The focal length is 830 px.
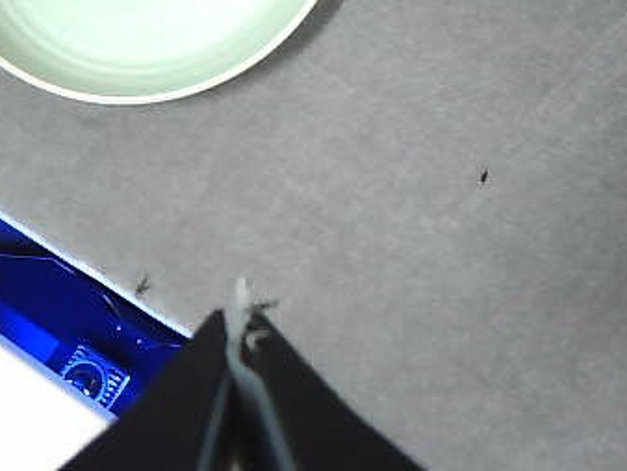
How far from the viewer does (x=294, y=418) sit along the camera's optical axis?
0.096 meters

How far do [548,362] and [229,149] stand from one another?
0.168 metres

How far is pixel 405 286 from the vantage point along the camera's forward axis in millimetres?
379

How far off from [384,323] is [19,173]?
0.181 meters

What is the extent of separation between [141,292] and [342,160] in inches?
4.30

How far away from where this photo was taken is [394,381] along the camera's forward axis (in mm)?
375

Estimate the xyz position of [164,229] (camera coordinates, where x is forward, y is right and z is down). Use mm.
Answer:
(378, -68, -3)

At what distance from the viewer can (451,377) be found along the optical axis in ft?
1.231

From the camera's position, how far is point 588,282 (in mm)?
380

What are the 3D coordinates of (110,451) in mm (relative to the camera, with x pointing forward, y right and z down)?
(86, -21, 22)

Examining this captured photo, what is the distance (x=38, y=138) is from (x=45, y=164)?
1.3cm

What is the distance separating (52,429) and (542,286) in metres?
0.222

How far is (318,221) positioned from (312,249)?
0.013 metres

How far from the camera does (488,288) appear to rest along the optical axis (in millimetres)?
379

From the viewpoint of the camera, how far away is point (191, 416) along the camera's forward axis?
0.095m

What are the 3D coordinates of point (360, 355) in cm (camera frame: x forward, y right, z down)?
(37.5, 2.0, 5.2)

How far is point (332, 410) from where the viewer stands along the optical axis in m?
0.099

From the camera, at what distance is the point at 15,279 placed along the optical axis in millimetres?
948
